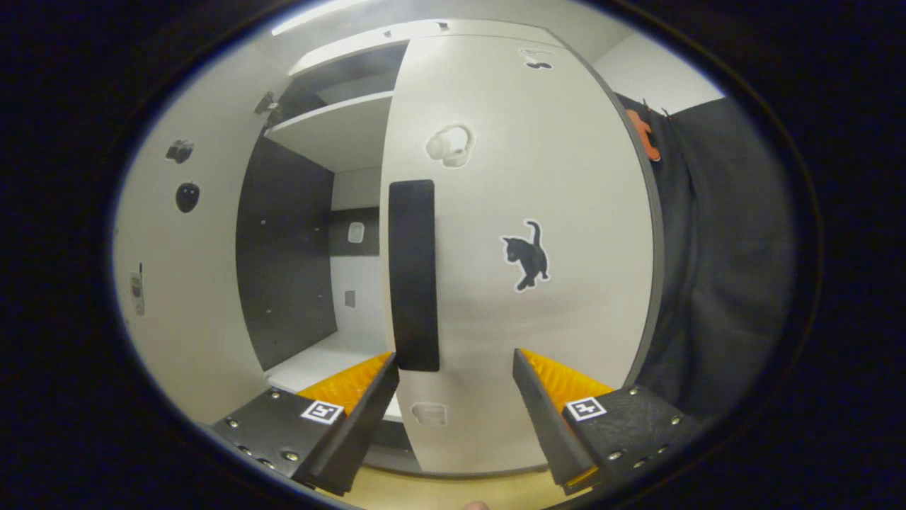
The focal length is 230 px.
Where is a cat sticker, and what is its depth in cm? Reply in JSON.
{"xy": [528, 263], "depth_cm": 16.4}
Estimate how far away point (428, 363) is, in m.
0.136
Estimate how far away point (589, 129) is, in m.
0.155
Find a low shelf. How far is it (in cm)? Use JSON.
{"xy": [322, 361], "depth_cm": 31.6}
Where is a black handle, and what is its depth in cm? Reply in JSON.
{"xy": [415, 276], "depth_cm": 13.2}
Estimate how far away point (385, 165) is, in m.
0.162
